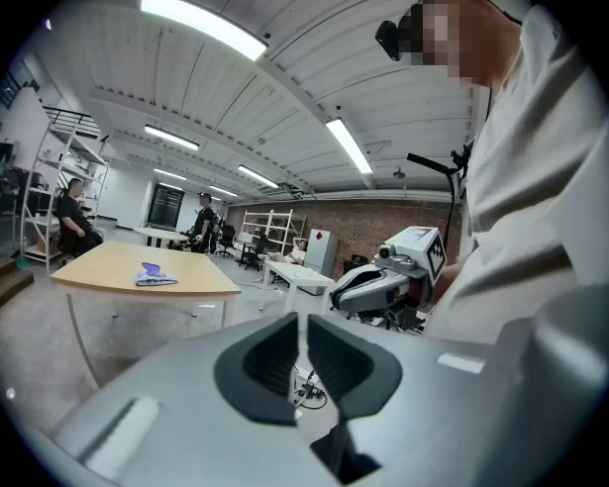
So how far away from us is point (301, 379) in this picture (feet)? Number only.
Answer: 3.3
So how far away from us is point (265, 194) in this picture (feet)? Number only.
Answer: 17.3
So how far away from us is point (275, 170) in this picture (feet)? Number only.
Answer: 11.8
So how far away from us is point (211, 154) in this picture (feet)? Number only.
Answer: 11.1
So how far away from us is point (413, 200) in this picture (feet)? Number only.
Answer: 9.3
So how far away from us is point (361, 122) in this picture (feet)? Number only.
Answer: 5.5
